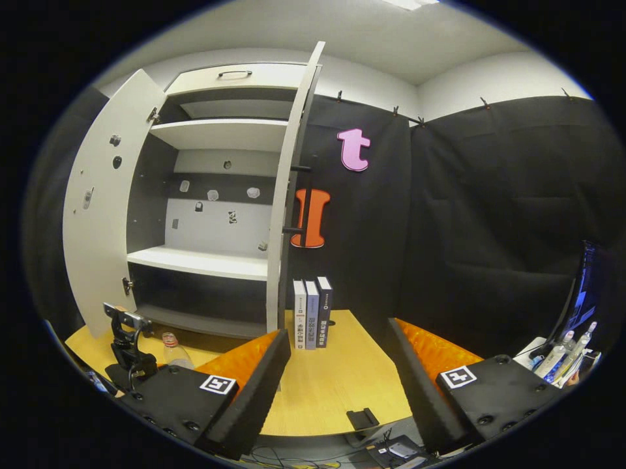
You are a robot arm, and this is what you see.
Tell which is farther away: pixel (x=349, y=384) or pixel (x=218, y=324).
=> pixel (x=218, y=324)
Tell which is farther away: pixel (x=282, y=132) or pixel (x=461, y=135).
=> pixel (x=461, y=135)
Tell which is farther away: pixel (x=259, y=169) or pixel (x=295, y=90).
=> pixel (x=259, y=169)
